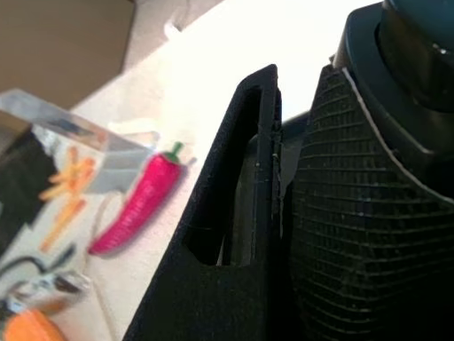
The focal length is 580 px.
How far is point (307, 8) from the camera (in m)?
0.543
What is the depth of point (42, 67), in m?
2.620
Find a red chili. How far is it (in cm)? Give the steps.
Position in the image: (161, 171)
Endpoints: (105, 253), (182, 144)
Size in pixels = sqrt((182 - 105)^2 + (253 - 144)^2) = 133 px
True size: about 14.3 cm
Distance from the camera = focal length * true size / size in pixels = 580 * 14.3 / 133 = 62.4 cm
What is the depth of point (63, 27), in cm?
279.6
